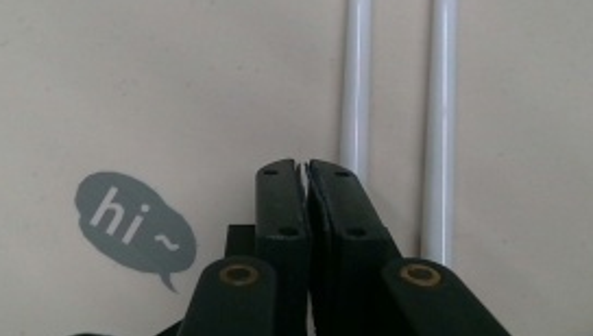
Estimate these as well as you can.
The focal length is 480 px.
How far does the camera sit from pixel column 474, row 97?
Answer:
Around 0.124 m
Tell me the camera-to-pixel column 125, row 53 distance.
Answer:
Around 0.118 m
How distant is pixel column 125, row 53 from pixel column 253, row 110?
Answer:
Around 0.036 m
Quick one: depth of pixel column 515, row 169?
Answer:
Around 0.121 m
